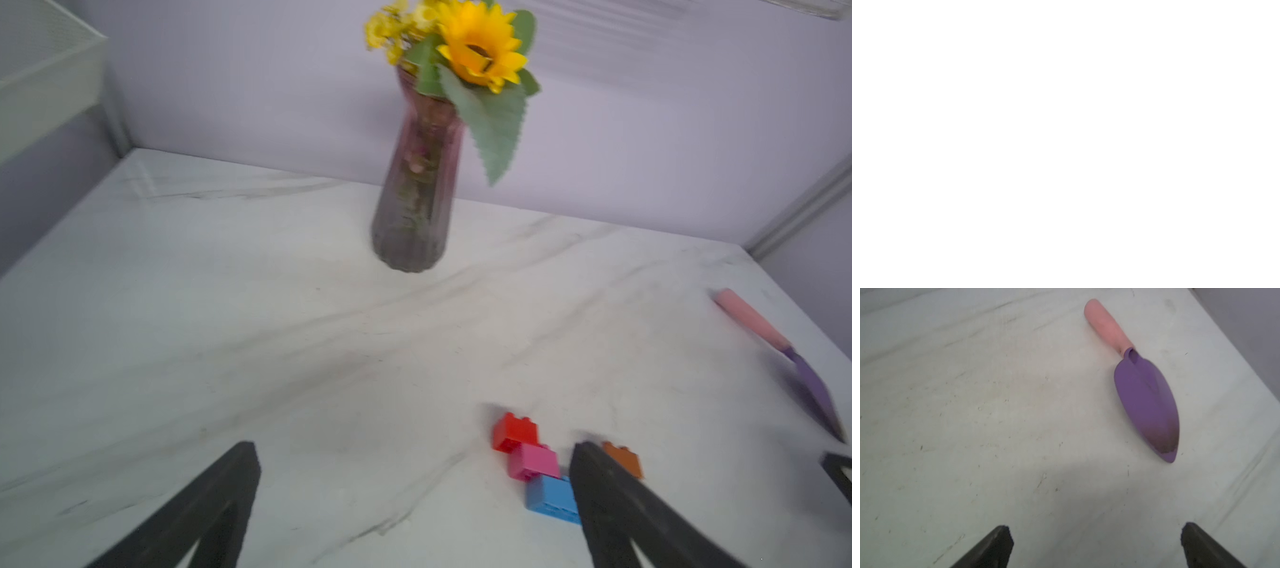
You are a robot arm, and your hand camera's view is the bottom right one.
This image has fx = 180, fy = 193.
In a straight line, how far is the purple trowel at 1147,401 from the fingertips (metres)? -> The gap is 0.122 metres.
